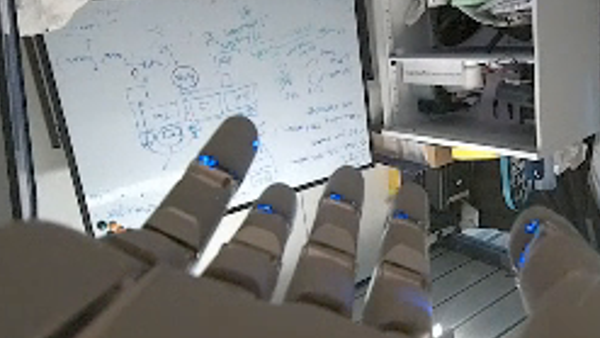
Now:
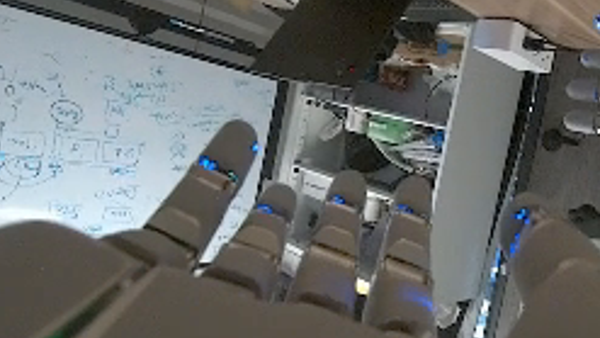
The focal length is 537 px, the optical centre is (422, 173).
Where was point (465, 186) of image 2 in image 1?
[562, 25]
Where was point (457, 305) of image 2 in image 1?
[583, 142]
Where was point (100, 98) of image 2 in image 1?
[206, 54]
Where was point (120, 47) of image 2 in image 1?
[206, 1]
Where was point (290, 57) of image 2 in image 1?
out of view
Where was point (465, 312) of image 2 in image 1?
[592, 146]
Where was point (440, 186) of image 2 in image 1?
[538, 32]
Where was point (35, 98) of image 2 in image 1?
[156, 73]
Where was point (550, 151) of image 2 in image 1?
out of view
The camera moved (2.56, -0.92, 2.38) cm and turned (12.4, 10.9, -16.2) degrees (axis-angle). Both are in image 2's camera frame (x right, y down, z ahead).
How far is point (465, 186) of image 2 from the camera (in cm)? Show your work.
Same point in image 1: (562, 25)
Lens distortion: small, but non-square pixels can throw off triangulation
Depth: about 148.9 cm
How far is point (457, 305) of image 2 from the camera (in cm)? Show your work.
Same point in image 1: (583, 142)
Lens distortion: small, but non-square pixels can throw off triangulation
Depth: about 162.1 cm
